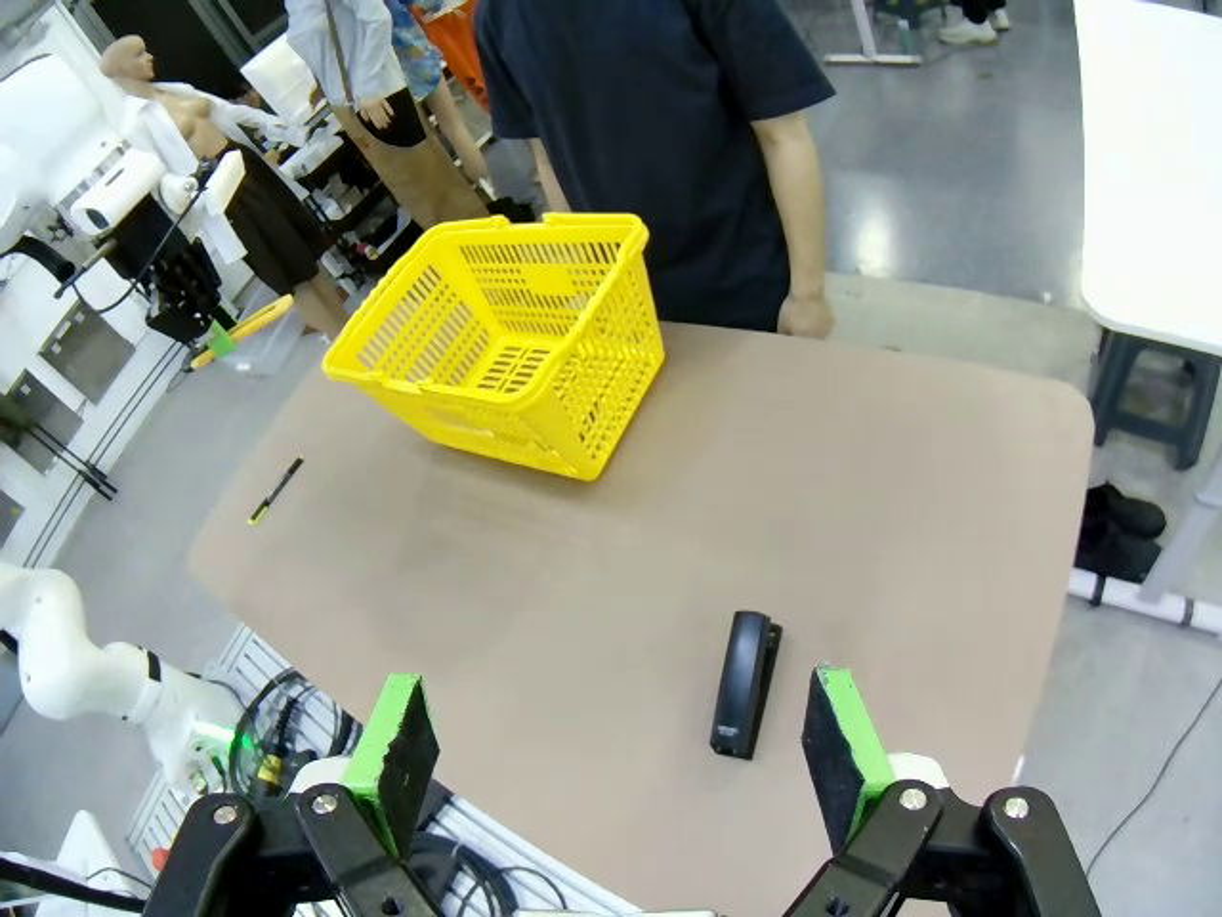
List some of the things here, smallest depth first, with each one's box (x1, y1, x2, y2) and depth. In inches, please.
- black stapler: [710, 611, 783, 760], 21.1 in
- yellow plastic basket: [323, 214, 664, 480], 36.5 in
- black shoe: [1085, 483, 1167, 539], 46.4 in
- dark grey stool: [1090, 331, 1222, 470], 47.8 in
- black shoe: [1075, 520, 1161, 583], 47.9 in
- mannequin: [284, 0, 487, 227], 68.0 in
- mannequin: [101, 36, 348, 338], 71.6 in
- mannequin: [386, 0, 491, 187], 89.2 in
- mannequin: [416, 0, 489, 113], 99.0 in
- white table: [783, 0, 922, 67], 104.1 in
- black shoe: [487, 197, 537, 224], 115.9 in

